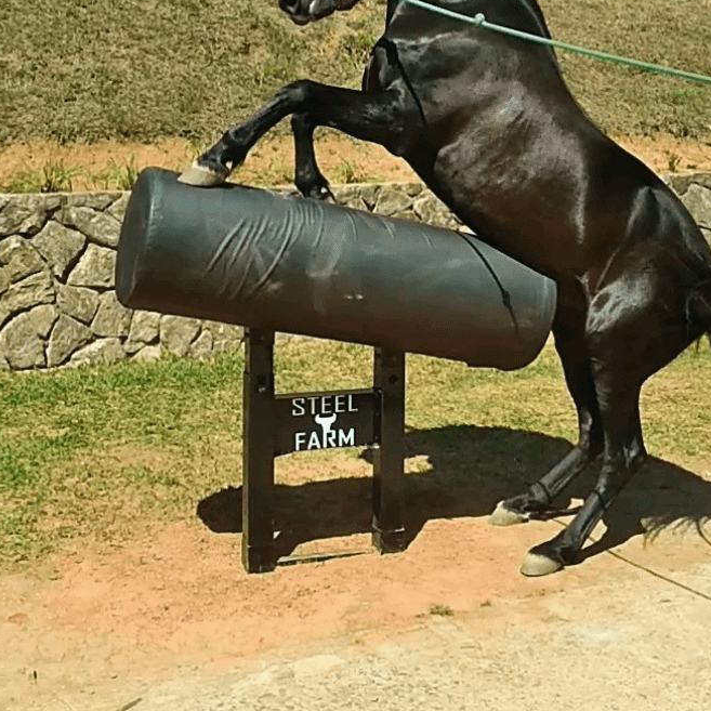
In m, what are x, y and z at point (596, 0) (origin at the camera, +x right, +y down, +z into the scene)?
(2.95, -4.34, 15.19)

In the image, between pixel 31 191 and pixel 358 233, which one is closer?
pixel 358 233

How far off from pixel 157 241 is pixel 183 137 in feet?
18.9

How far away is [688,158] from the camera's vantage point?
38.1 feet

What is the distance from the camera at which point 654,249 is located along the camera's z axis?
5085 millimetres

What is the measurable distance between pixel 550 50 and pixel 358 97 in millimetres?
1004

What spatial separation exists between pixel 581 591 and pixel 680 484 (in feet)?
5.39

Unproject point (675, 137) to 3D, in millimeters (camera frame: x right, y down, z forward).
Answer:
(3073, -2083, 11993)

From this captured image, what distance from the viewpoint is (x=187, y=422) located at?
22.9 ft

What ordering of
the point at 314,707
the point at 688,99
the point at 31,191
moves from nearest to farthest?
1. the point at 314,707
2. the point at 31,191
3. the point at 688,99

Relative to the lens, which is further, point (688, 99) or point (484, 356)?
point (688, 99)

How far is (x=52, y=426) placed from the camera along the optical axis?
6799 millimetres

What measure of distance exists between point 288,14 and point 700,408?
4.20 m

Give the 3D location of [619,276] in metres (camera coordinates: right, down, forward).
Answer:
(1.06, -0.32, 5.06)

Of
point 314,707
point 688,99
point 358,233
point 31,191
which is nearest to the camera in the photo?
point 314,707

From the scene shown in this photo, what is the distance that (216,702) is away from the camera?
3840 mm

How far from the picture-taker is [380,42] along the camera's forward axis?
16.1ft

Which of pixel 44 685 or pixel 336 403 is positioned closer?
pixel 44 685

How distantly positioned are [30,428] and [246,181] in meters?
3.49

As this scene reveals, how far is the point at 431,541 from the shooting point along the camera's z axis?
542 centimetres

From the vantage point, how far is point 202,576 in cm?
494

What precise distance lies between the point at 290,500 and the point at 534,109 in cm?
216

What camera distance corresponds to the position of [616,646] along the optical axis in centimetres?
431
